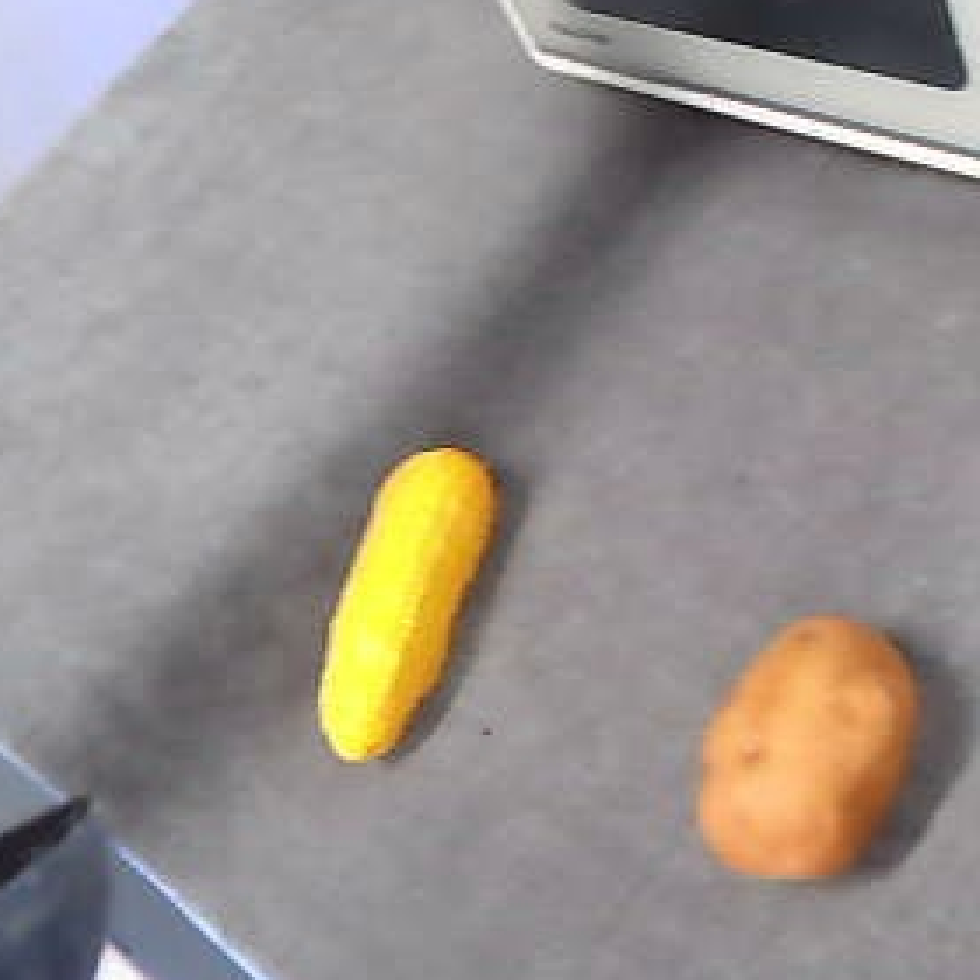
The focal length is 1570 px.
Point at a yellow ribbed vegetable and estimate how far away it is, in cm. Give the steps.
Position in the image: (425, 537)
Edge pixels: (345, 759), (457, 450)
Apparent size = sqrt((457 - 345)^2 + (759 - 450)^2) = 329 px
True size ≈ 13.2 cm
Depth = focal length * true size / apparent size = 1570 * 13.2 / 329 = 63.0 cm
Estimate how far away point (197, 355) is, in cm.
78.7
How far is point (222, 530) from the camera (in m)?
0.715
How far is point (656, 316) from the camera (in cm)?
68.8
